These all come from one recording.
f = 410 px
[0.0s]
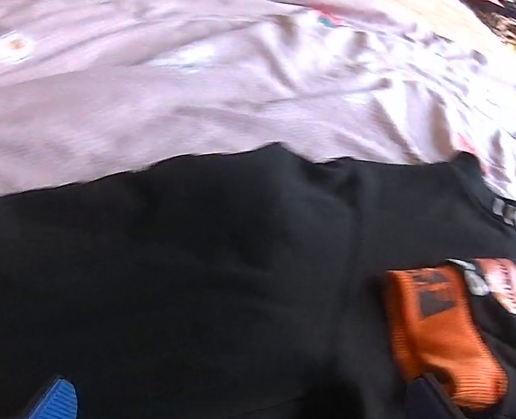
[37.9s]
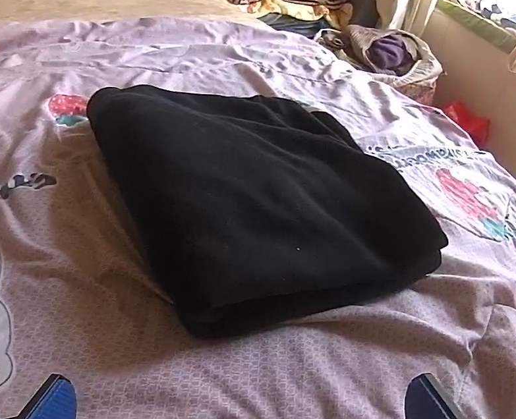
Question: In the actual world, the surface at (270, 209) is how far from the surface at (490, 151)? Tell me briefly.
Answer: Close to 175.0 centimeters.

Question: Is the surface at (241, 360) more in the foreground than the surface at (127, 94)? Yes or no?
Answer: Yes

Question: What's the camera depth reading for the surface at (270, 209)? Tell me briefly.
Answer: 23.5 centimeters or so.

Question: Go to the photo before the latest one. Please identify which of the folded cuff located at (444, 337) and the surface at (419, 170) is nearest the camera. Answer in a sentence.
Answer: I'd say the folded cuff located at (444, 337).

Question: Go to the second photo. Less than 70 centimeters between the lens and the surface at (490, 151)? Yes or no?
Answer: No

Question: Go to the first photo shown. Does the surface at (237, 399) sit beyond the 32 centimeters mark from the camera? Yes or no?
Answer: No

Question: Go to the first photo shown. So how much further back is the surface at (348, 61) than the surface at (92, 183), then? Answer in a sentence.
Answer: That's about 23.3 centimeters.

